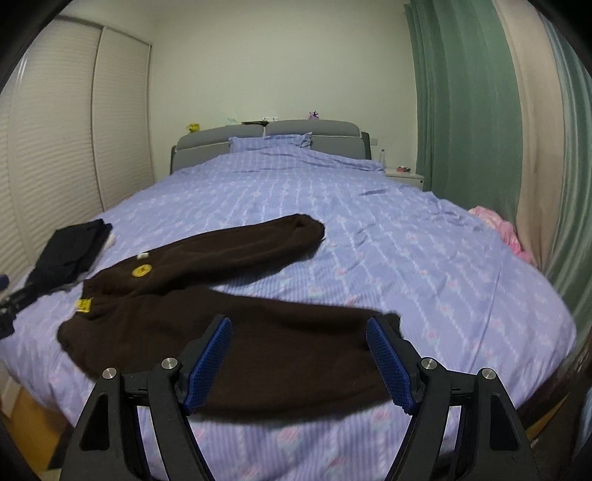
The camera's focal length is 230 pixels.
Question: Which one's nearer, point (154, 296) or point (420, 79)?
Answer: Point (154, 296), by the look of it.

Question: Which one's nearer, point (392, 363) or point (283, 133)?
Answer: Point (392, 363), by the look of it.

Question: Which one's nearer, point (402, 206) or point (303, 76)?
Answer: Point (402, 206), by the look of it.

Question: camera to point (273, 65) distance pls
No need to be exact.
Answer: The depth is 1.7 m.

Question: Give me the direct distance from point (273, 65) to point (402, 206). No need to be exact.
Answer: About 2.1 m apart.

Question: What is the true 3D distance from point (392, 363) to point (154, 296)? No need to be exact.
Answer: My estimate is 0.3 m.

